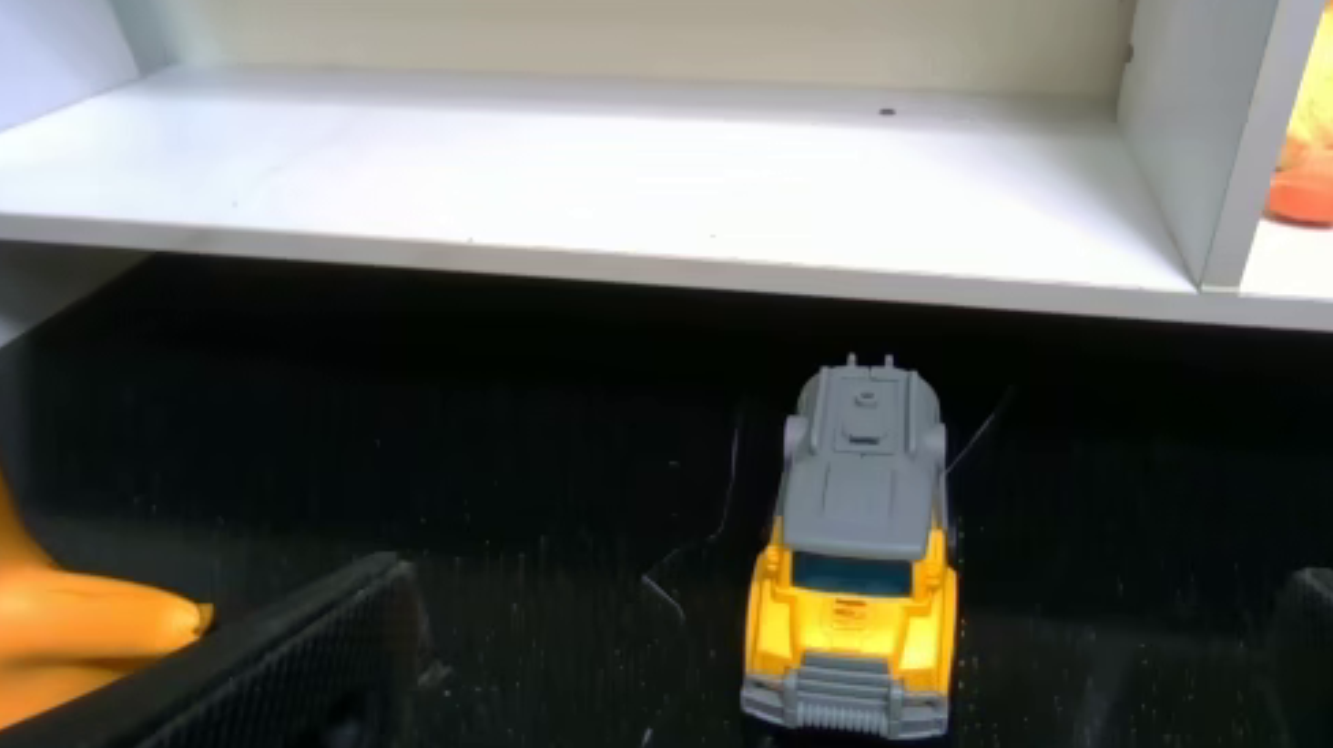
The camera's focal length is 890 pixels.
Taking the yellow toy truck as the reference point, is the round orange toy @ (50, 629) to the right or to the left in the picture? left
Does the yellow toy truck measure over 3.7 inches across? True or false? False
